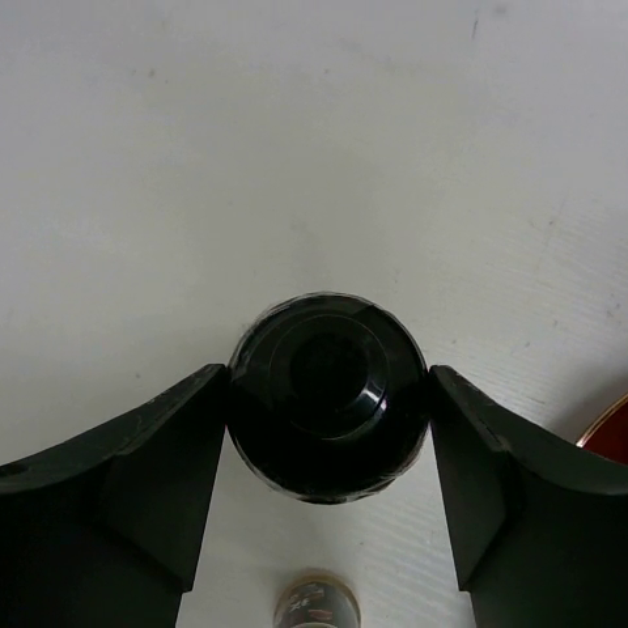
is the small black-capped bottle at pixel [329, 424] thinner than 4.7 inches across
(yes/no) Yes
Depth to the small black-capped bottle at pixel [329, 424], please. That's 12.6 centimeters.
